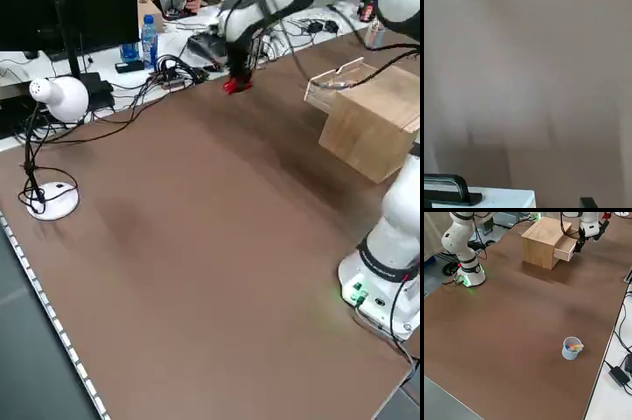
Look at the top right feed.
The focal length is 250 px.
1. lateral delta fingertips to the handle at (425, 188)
Left by 13.8 cm.
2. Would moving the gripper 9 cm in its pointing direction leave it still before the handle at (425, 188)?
Yes.
